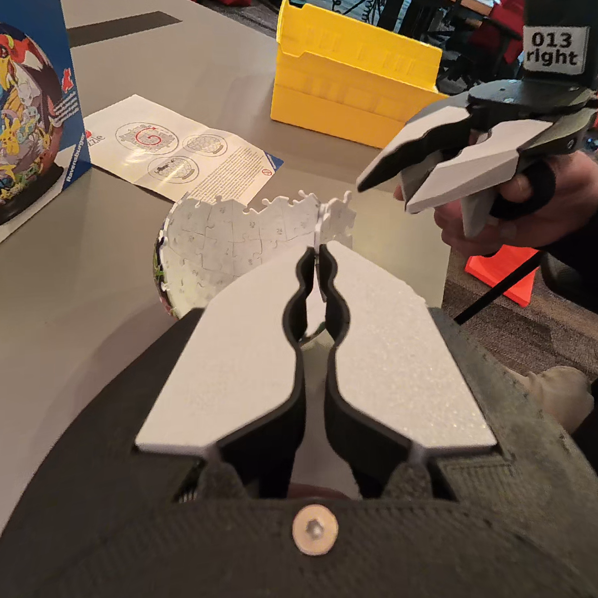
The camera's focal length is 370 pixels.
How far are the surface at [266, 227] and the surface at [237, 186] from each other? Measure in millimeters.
118
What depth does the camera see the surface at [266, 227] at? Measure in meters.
0.307
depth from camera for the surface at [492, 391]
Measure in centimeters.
7.2
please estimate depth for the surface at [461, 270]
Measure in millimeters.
1552
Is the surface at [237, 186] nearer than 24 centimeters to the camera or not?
no
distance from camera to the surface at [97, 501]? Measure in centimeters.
6.0
